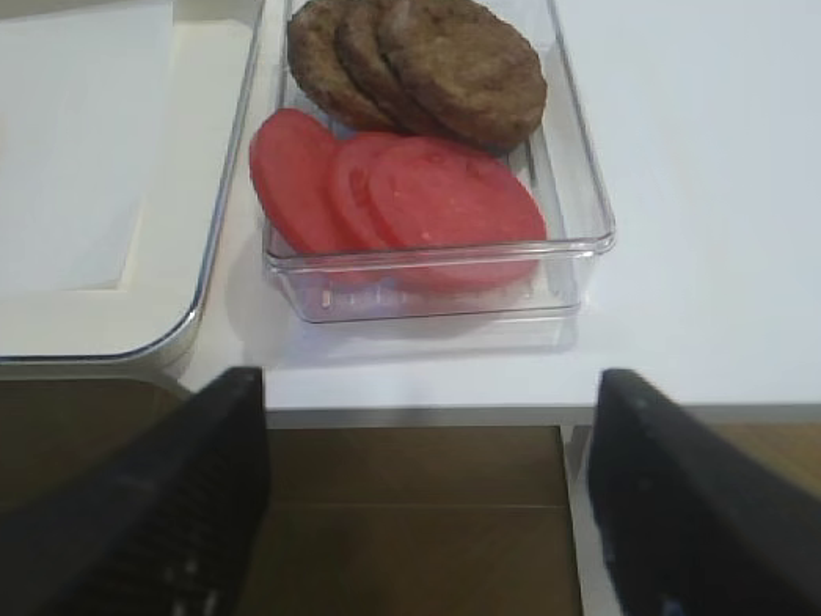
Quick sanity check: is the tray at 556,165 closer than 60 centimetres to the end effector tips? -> yes
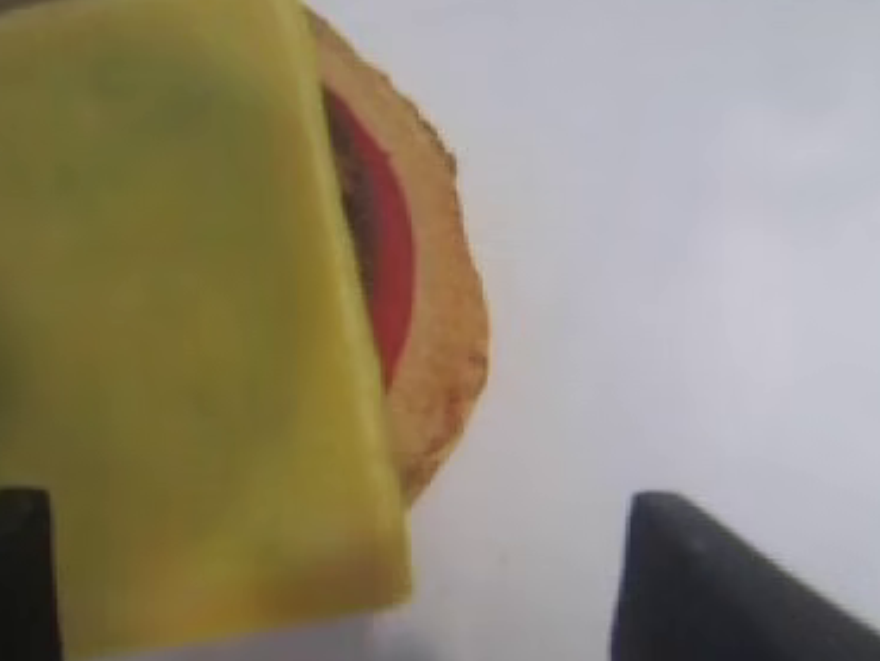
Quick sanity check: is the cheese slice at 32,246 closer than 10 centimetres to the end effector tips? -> yes
